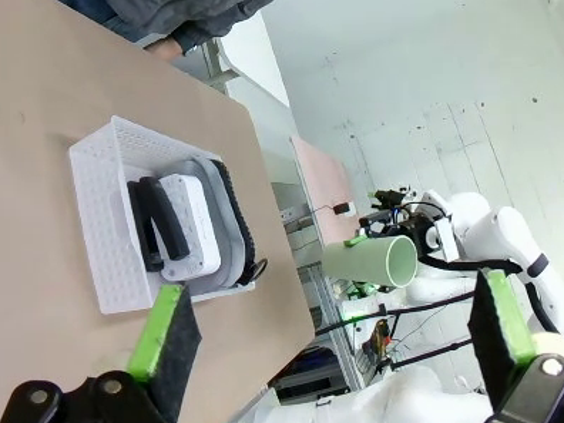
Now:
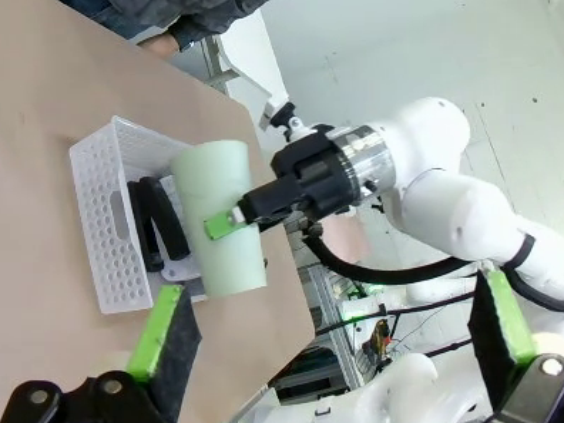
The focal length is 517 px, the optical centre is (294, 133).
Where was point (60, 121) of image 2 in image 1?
[60, 122]
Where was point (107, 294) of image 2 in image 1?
[107, 293]
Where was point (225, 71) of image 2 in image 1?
[225, 71]
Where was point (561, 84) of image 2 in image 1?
[561, 84]
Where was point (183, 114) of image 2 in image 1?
[182, 114]
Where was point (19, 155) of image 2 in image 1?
[19, 156]
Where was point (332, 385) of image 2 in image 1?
[332, 385]
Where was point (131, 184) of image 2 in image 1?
[131, 184]
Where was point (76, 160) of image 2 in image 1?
[76, 159]
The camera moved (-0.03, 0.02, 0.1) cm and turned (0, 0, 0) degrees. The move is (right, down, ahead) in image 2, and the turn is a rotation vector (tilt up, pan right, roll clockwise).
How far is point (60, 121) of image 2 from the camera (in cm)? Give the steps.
Same point in image 1: (60, 122)
Lens distortion: too large to triangulate
Estimated depth ~ 55.6 cm
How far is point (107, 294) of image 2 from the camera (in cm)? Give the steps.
Same point in image 1: (107, 293)
Lens distortion: too large to triangulate
Estimated depth ~ 50.5 cm
